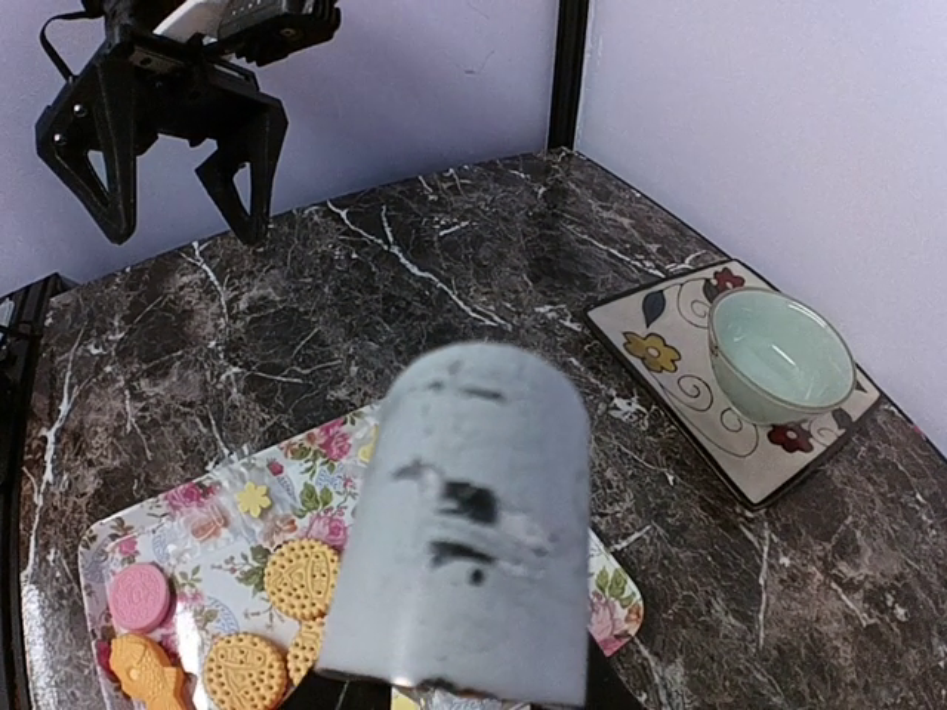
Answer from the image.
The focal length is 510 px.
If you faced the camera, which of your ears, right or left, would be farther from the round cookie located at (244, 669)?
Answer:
left
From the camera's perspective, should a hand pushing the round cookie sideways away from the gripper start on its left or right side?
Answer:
right
